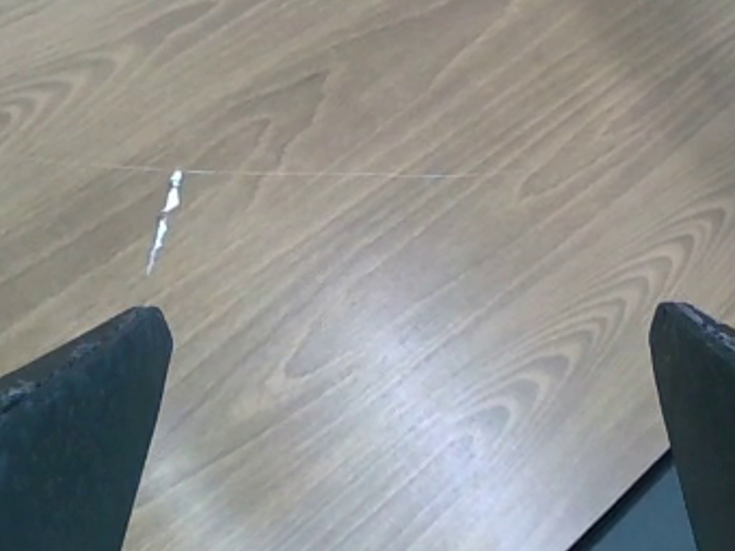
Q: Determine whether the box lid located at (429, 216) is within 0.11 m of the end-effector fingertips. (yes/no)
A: no box lid in this image
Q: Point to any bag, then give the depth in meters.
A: no bag in this image
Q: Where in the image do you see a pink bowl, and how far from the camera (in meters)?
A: pink bowl not visible
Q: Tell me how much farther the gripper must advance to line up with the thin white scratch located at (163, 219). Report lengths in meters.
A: approx. 0.160 m
